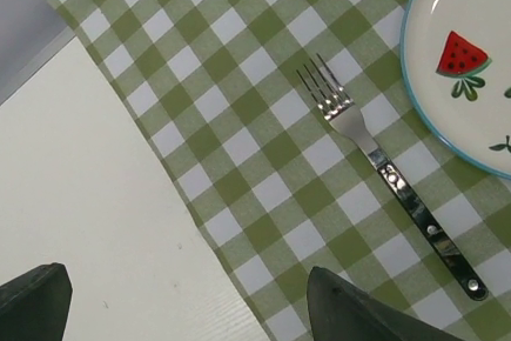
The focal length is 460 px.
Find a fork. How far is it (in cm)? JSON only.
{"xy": [340, 111], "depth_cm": 36.0}
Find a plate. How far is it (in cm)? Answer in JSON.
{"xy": [485, 32], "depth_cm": 32.4}
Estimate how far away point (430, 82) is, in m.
0.332
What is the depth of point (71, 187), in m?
0.448
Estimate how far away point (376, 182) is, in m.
0.349
